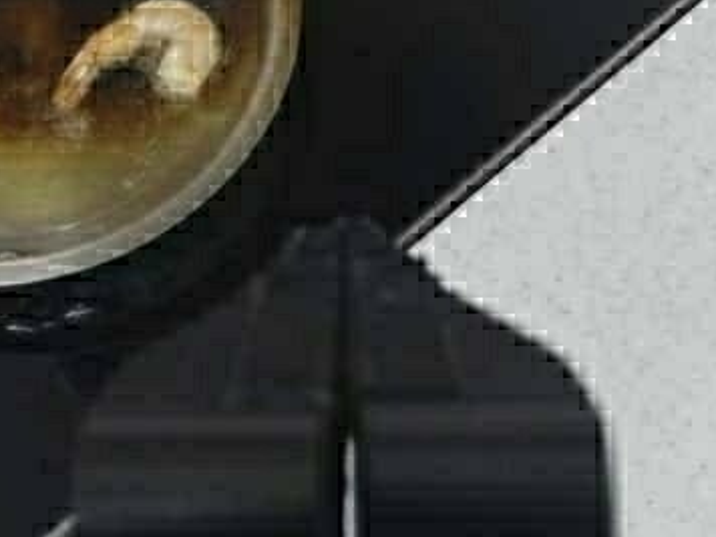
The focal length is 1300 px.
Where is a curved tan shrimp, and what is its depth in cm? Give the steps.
Pixel: (165, 37)
Edges: (72, 60), (220, 43)
Span in pixels = sqrt((220 - 72)^2 + (60 - 43)^2) = 149 px
Physical span ≈ 5.3 cm
Distance = focal length * physical span / span in pixels = 1300 * 5.3 / 149 = 46.2 cm
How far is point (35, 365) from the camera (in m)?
0.411
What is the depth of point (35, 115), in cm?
45.0
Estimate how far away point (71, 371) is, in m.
0.410
